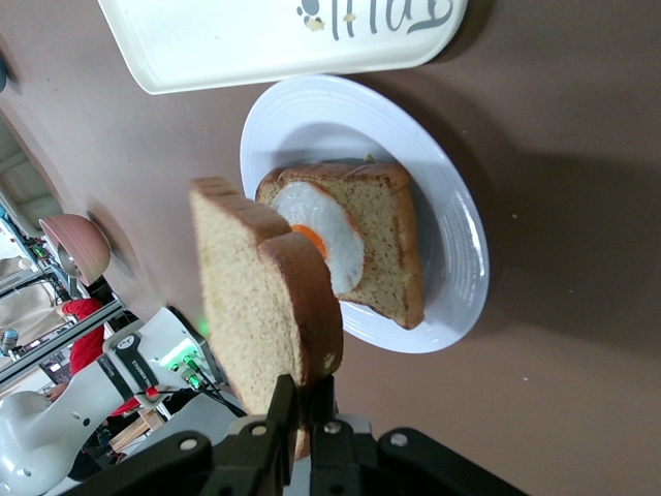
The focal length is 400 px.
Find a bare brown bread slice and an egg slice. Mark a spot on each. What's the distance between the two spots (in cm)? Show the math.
Bare brown bread slice: pixel (373, 191), depth ≈ 23.9 cm
Egg slice: pixel (313, 214), depth ≈ 27.9 cm
Offset in the image plane ≈ 3.9 cm
Depth offset = 27.9 - 23.9 = 4.0 cm
Straight-line distance = sqrt(offset in the image plane^2 + depth offset^2) = sqrt(3.9^2 + 4.0^2) = 5.6 cm
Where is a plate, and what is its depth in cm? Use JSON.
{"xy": [308, 118], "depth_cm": 26.3}
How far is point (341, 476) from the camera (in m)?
0.089
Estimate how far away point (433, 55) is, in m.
0.203
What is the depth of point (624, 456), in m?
0.268
